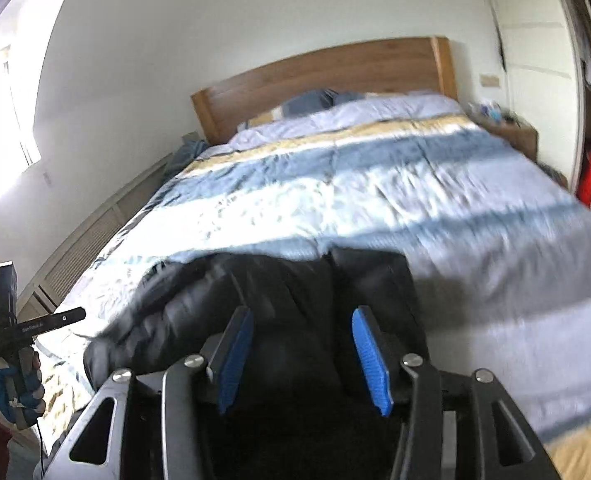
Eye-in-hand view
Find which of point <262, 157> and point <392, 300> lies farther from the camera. point <262, 157>
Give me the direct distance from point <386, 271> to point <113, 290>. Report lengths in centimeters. roughly 72.2 centimeters
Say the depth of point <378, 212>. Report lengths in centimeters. roughly 53.9 centimeters
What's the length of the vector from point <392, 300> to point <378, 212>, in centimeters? roughly 30.8 centimeters
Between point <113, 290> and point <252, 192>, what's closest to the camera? point <113, 290>
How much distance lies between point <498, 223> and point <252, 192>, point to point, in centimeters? roughly 71.7 centimeters
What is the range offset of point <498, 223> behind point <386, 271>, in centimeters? roughly 7.9 centimeters
